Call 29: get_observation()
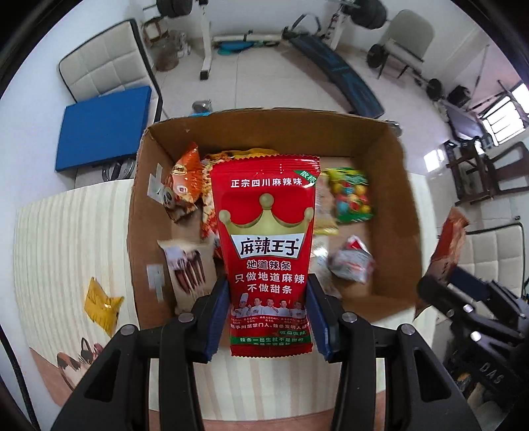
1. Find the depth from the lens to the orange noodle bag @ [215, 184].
~101 millimetres
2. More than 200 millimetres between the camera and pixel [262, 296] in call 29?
No
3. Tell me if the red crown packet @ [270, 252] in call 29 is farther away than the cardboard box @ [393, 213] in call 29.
No
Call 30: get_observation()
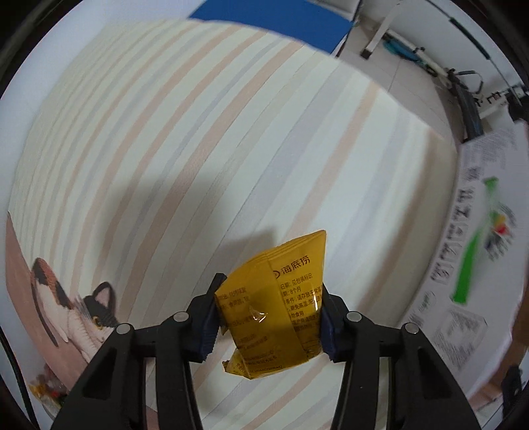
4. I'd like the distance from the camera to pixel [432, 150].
~131 millimetres
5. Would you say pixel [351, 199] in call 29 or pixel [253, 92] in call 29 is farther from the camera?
Pixel [253, 92] in call 29
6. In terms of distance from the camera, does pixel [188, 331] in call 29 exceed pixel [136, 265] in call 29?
No
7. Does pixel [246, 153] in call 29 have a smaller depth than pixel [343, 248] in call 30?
No
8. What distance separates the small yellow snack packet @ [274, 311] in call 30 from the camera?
~83 millimetres
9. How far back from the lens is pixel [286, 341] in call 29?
~99 millimetres
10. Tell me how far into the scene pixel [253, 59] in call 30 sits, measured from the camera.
~126 millimetres
